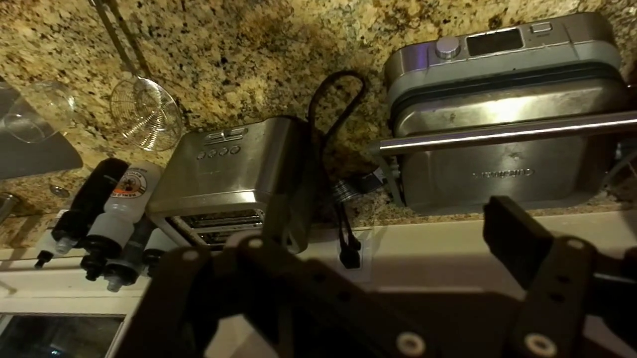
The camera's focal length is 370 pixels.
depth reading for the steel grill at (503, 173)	52.6 centimetres
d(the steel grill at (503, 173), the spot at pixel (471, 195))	6.2 centimetres
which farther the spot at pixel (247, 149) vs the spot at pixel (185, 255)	the spot at pixel (247, 149)
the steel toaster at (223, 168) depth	63.1 centimetres
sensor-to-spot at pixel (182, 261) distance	10.3 centimetres
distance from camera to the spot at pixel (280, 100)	66.8 centimetres
